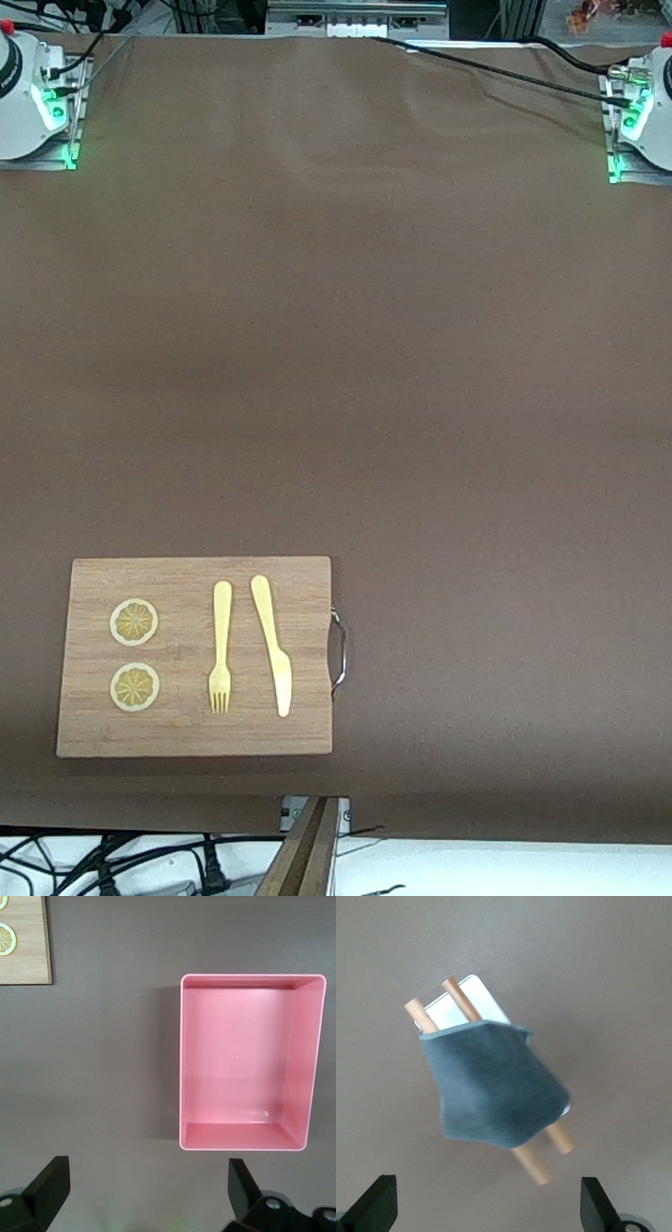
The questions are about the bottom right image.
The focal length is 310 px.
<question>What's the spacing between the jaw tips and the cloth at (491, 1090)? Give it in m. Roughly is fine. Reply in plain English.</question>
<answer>Distance from the claw tips to the cloth at (491, 1090) is estimated at 0.16 metres.</answer>
